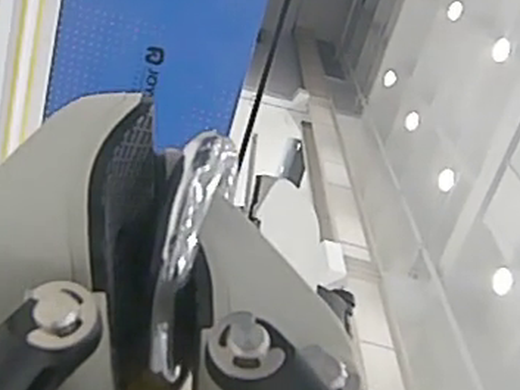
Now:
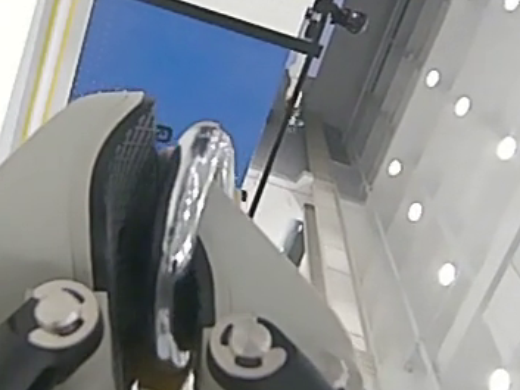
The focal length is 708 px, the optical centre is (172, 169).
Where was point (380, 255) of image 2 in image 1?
[379, 166]
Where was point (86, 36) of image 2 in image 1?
out of view
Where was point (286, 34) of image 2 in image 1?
out of view
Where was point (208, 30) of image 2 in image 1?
out of view
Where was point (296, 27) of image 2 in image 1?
out of view
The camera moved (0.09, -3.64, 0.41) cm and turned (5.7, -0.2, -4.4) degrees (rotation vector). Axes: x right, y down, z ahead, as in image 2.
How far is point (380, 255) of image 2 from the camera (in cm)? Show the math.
In image 1: (379, 166)
Lens distortion: small
Without the rotation = (379, 166) rotated by (-5.7, 0.2, 4.4) degrees = (380, 253)
Parallax in y = 253 − 255 = -2 px, too small to triangulate
Estimated depth ≈ 1109.4 cm
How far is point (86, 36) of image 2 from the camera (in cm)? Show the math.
In image 1: out of view, so can't triangulate
Estimated depth ≈ 338.9 cm
